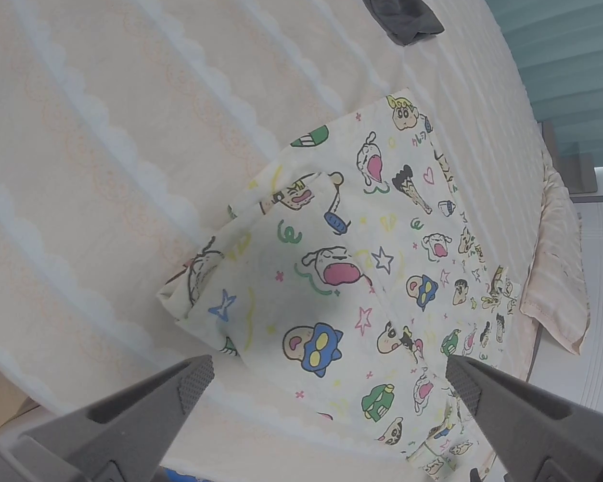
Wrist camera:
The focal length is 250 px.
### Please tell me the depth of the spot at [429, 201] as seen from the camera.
That's 27.9 cm.

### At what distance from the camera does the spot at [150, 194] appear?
13.8 cm or so.

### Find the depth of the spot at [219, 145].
15.9 cm or so.

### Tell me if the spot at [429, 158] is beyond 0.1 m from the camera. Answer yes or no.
yes

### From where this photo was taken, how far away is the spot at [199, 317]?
Somewhere near 14.6 cm.

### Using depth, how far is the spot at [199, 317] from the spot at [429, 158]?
Straight line: 29.4 cm.

